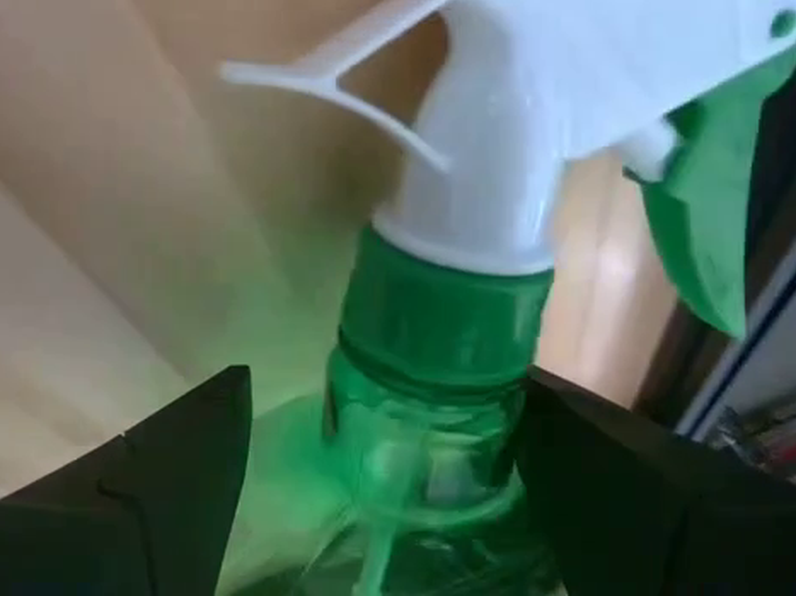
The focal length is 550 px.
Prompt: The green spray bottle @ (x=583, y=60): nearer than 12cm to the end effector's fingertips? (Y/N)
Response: Y

